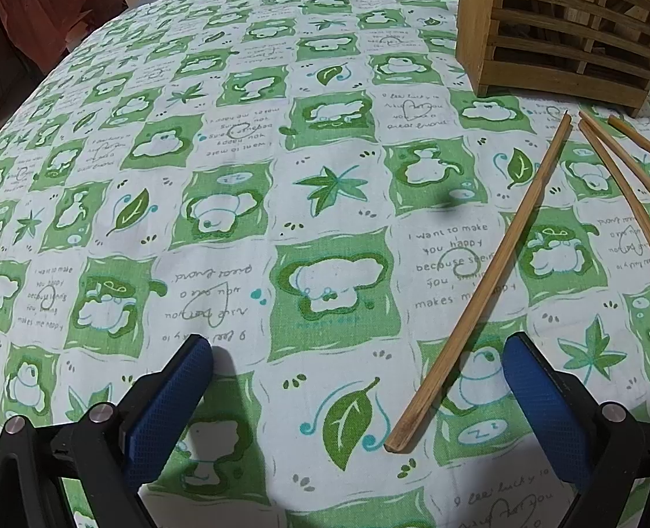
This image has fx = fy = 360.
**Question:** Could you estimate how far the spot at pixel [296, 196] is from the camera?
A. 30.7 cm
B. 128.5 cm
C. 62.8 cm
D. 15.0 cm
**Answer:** D. 15.0 cm

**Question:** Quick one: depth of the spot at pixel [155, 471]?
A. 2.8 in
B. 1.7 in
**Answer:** A. 2.8 in

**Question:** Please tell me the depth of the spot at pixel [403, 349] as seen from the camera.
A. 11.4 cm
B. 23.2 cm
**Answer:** A. 11.4 cm

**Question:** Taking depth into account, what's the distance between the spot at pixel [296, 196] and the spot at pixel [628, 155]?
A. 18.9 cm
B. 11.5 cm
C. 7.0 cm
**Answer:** A. 18.9 cm

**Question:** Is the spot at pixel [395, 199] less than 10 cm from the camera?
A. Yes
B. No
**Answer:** B. No

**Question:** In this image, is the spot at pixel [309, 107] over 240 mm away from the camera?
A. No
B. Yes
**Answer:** A. No

